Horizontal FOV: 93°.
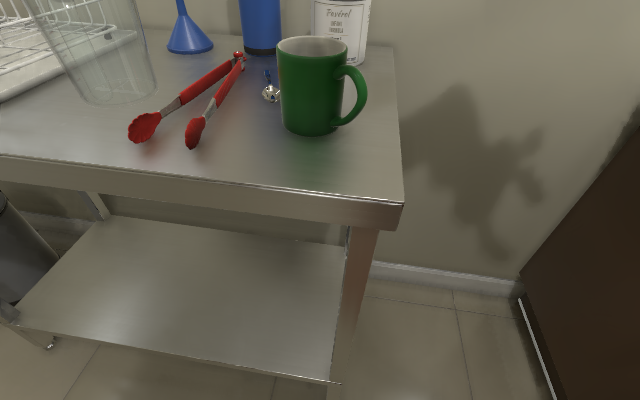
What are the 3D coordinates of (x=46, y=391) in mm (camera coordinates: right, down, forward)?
(-819, 573, 907)

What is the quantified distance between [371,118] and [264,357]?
2.276ft

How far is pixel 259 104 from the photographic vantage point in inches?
17.23

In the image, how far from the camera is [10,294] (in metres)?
1.061

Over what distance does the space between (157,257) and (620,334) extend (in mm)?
1275

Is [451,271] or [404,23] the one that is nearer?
[404,23]

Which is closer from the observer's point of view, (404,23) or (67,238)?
(404,23)

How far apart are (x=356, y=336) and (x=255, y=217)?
0.550m

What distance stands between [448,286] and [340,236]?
481 mm

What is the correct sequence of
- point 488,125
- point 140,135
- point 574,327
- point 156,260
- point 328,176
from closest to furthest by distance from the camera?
point 328,176 → point 140,135 → point 488,125 → point 574,327 → point 156,260

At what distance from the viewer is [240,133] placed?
0.377m

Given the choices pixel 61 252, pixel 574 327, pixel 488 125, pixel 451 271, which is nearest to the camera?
pixel 488 125

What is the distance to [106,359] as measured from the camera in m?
0.977

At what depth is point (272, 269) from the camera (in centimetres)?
100.8

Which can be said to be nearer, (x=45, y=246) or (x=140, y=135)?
(x=140, y=135)

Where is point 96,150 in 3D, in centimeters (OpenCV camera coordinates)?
(-25.2, -5.6, 34.2)

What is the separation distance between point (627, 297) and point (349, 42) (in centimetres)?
80.5

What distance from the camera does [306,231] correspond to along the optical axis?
1.115m

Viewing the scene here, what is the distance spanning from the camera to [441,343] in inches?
41.06

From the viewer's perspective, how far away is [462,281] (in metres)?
1.151

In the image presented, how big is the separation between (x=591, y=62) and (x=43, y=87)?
0.998 meters

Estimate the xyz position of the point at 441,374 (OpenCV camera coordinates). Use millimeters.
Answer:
(389, 559, 971)

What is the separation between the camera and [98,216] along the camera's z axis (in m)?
1.128
